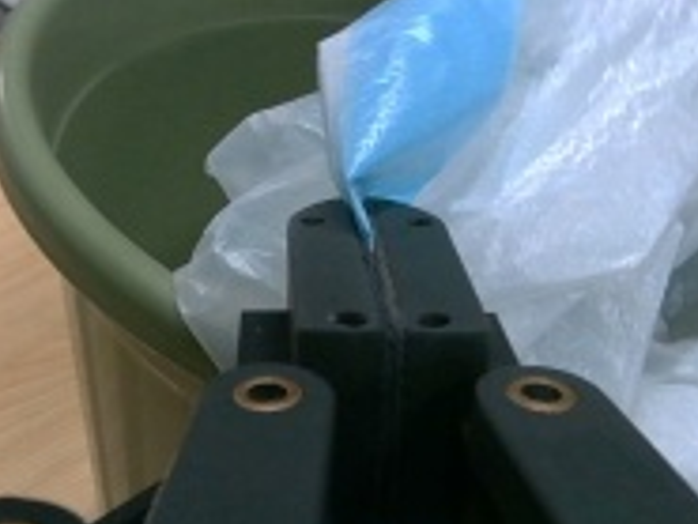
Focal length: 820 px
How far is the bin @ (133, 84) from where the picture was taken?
Roughly 9.5 in.
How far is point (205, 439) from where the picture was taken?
Roughly 2.7 in.
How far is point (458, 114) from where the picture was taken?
Roughly 5.2 in.
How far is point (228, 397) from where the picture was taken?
Roughly 3.0 in.
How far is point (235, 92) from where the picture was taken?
Roughly 10.9 in.
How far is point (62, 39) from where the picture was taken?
Roughly 7.9 in.
